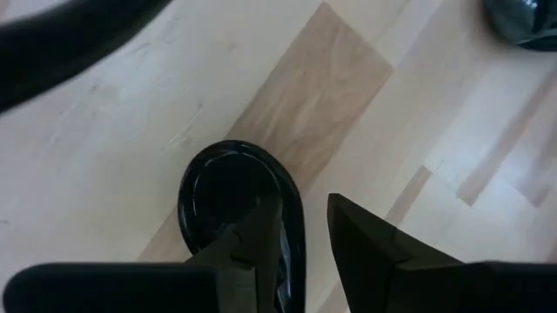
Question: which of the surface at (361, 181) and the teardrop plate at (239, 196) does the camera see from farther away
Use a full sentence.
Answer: Depth comparison of the surface at (361, 181) and the teardrop plate at (239, 196): the farther is the surface at (361, 181).

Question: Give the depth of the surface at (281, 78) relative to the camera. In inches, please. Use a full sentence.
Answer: From the lens, the surface at (281, 78) is about 4.9 inches away.

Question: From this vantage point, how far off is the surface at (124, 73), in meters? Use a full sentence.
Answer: Seen from the camera, the surface at (124, 73) lies at a depth of 0.110 meters.

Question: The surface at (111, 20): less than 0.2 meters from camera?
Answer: Yes

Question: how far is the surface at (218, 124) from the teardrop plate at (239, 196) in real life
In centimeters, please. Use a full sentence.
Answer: The vector from the teardrop plate at (239, 196) to the surface at (218, 124) has a length of 3.2 centimeters.

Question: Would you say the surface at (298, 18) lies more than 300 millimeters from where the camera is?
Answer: No

